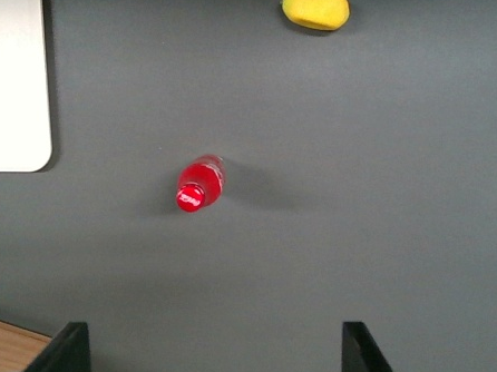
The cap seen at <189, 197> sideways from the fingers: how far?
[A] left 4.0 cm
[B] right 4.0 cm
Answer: [A] left 4.0 cm
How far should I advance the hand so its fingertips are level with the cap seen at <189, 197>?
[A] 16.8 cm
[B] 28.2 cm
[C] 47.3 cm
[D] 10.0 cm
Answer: [B] 28.2 cm
